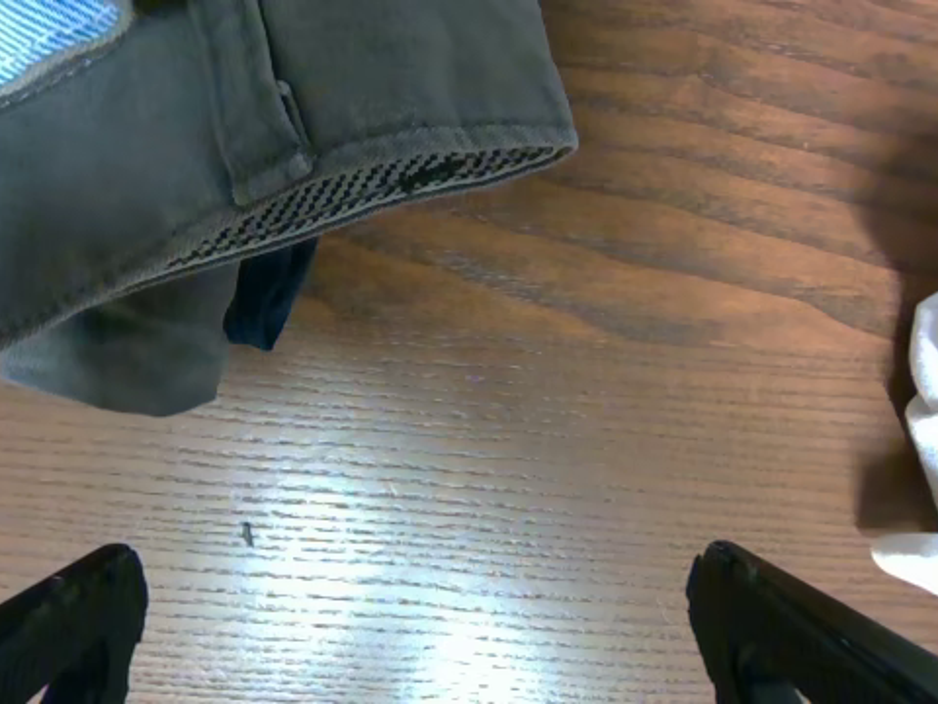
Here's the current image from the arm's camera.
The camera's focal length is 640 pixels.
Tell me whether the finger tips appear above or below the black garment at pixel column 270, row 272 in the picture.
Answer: Below
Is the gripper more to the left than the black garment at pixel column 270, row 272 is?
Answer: No
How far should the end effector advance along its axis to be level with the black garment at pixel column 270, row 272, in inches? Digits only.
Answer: 2.0
